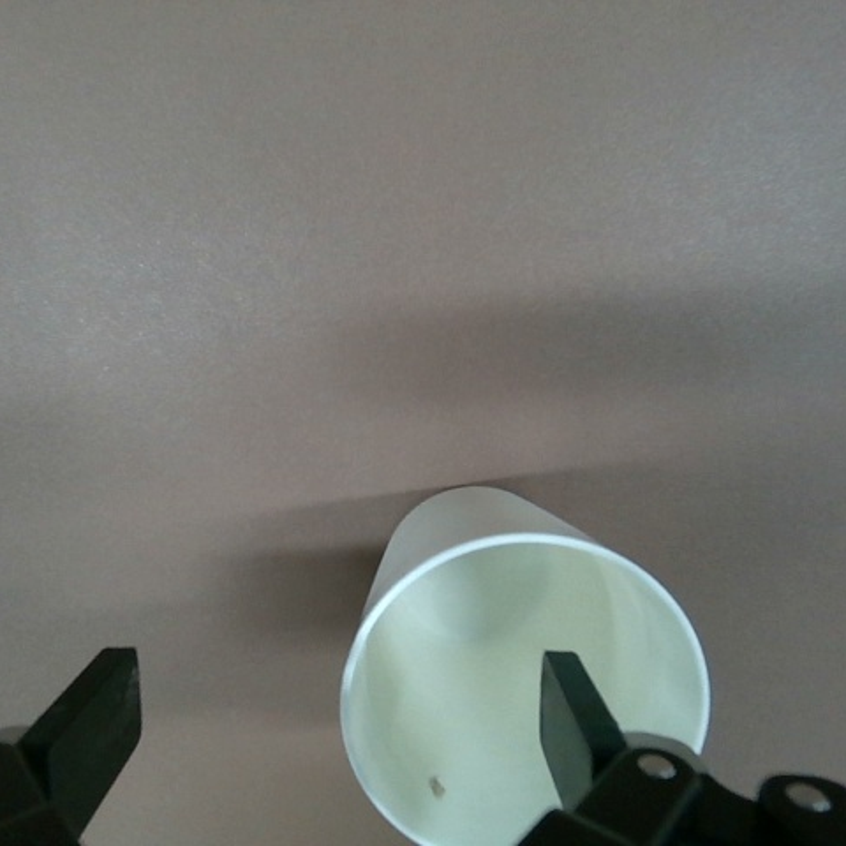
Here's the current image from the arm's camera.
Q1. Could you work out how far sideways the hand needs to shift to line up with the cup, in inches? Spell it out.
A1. Right: two inches

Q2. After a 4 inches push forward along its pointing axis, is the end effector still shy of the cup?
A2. Nope

